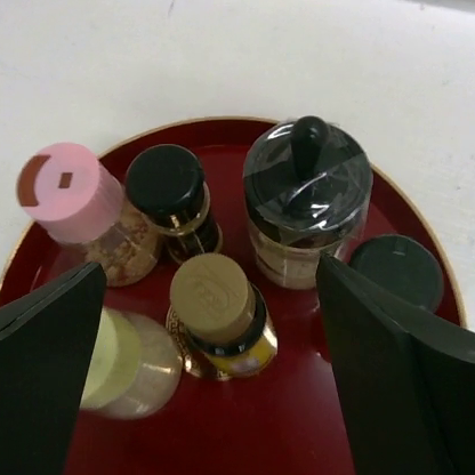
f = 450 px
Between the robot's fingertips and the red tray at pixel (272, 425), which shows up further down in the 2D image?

The red tray at pixel (272, 425)

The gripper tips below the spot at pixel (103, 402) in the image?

No

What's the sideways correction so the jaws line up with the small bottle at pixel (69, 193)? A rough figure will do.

Left by 7 centimeters

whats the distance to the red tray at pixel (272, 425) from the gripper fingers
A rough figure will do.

Approximately 17 centimeters

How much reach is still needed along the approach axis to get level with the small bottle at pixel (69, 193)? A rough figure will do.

Approximately 7 centimeters

